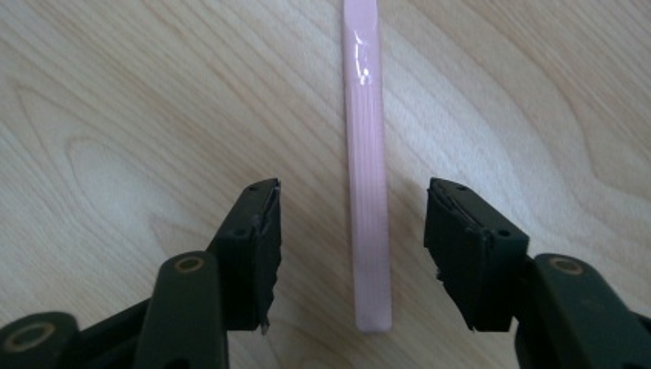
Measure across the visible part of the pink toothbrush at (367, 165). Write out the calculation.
Physical size ~ 1.2 cm
Edge pixels: (348, 166), (384, 165)
Apparent size = sqrt((384 - 348)**2 + (166 - 165)**2) = 36 px
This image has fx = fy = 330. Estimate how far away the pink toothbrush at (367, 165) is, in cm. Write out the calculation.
Depth = focal length * physical size / apparent size = 330 * 1.2 / 36 = 11.0 cm
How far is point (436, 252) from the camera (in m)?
0.090
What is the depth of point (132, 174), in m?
0.123
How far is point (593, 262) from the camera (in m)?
0.116
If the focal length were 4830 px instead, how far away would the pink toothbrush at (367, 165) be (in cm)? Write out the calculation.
Depth = focal length * physical size / apparent size = 4830 * 1.2 / 36 = 161.0 cm
